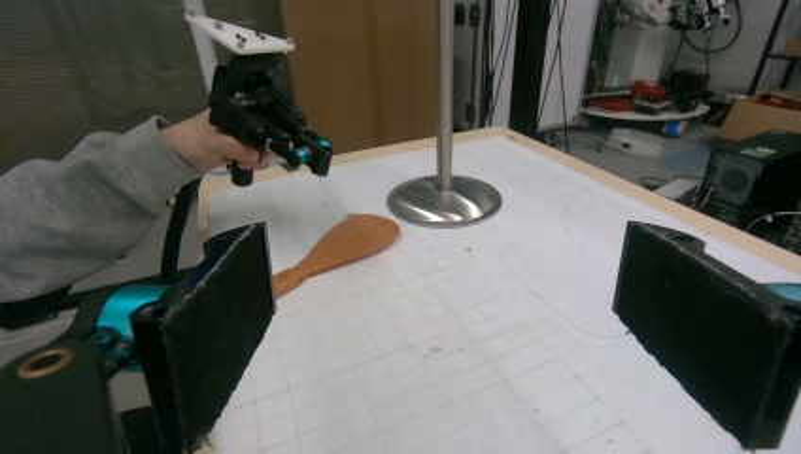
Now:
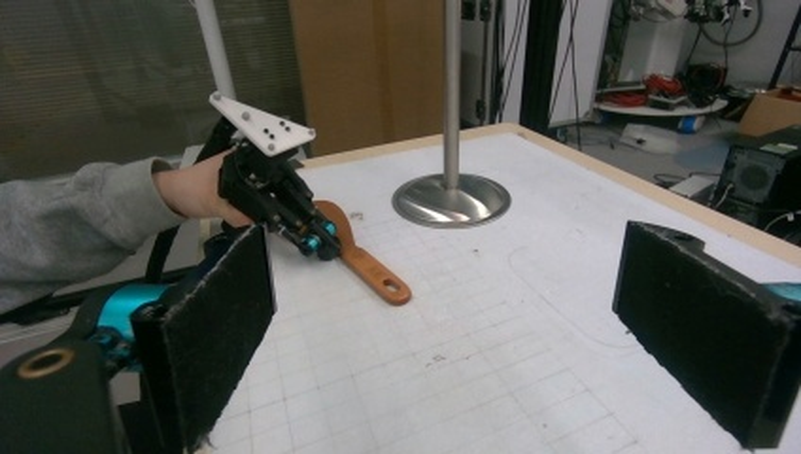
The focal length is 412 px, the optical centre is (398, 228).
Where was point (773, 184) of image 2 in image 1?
[752, 187]
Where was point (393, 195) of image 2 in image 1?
[388, 196]
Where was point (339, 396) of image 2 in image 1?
[341, 386]
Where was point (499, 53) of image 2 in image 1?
[489, 58]
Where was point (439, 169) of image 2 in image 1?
[432, 171]
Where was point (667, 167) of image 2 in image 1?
[652, 170]
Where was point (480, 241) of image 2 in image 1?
[473, 239]
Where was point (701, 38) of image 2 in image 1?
[684, 45]
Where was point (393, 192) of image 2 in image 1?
[388, 193]
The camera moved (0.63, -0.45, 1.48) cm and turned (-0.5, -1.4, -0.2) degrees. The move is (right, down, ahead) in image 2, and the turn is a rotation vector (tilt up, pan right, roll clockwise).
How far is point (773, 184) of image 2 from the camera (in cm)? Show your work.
Same point in image 1: (752, 187)
Lens distortion: small
With the camera's turn undone = (752, 187) rotated by (0.5, 1.4, 0.2) degrees = (770, 184)
Disparity in x = 770 - 773 = -3 px, too small to triangulate
Estimated depth: about 126.9 cm
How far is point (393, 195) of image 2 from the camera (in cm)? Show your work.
Same point in image 1: (388, 196)
Lens distortion: small
With the camera's turn undone = (388, 196) rotated by (0.5, 1.4, 0.2) degrees = (398, 192)
Disparity in x = 398 - 393 = 5 px, too small to triangulate
Estimated depth: about 53.3 cm
